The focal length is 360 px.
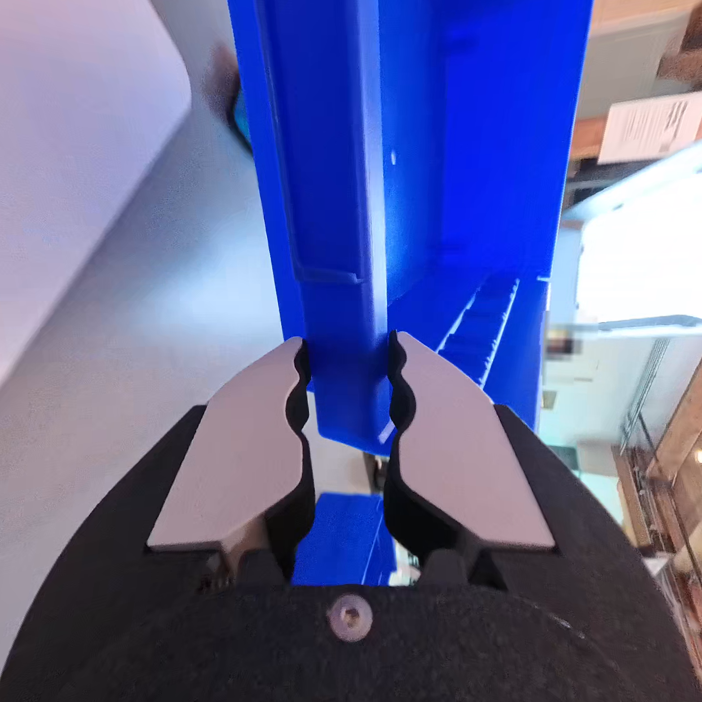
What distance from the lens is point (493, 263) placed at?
0.342m

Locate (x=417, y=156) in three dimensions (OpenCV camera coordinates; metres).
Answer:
(0.049, -0.143, 0.271)

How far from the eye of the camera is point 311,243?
11.0 centimetres

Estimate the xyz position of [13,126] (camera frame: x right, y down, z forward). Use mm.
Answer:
(-137, -91, 151)

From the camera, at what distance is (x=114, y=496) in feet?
0.227

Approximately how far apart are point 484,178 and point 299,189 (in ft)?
0.885

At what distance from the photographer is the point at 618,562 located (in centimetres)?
5.8

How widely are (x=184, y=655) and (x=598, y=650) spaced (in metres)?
0.054

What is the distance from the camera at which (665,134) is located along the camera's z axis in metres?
2.016

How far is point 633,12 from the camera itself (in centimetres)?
32.5

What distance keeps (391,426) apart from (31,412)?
0.158 m

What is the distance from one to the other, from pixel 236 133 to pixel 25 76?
0.144 m

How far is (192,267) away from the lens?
24.3cm

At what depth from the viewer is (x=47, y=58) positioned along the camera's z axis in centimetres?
16.1

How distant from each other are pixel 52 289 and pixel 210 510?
0.158m

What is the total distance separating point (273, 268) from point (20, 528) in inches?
6.29

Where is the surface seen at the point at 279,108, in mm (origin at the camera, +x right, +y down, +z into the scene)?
(-19, -65, 100)

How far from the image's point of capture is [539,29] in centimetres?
26.1
